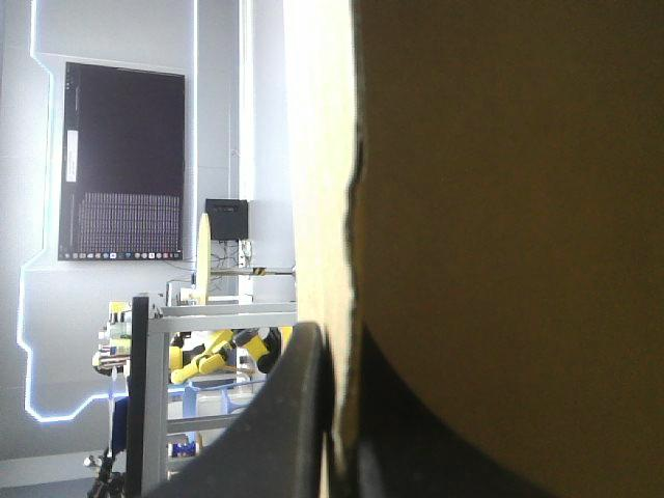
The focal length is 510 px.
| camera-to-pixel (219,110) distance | 3.97 meters. |
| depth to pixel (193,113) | 3.91 meters. |
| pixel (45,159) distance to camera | 3.60 meters. |
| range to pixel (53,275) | 3.60 meters. |
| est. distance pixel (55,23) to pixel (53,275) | 1.77 meters. |
